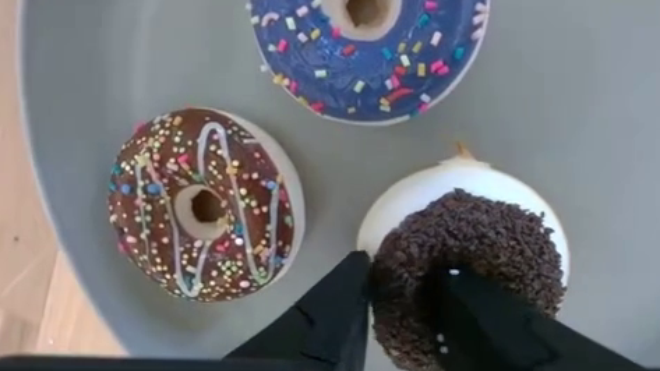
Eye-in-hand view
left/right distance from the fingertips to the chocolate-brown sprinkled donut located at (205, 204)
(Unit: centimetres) left 4
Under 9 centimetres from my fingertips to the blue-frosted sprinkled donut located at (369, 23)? Yes
